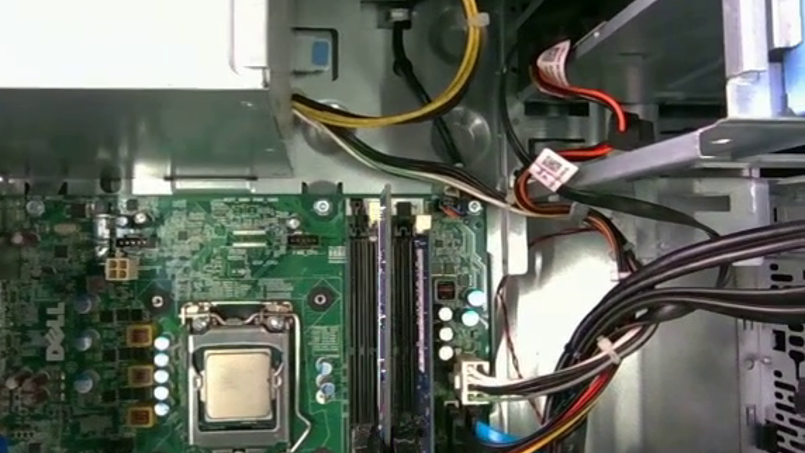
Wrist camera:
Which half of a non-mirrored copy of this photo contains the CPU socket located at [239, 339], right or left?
Left

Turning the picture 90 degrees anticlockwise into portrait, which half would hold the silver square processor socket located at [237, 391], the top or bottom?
Bottom

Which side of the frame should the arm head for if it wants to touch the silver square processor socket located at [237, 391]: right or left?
Left

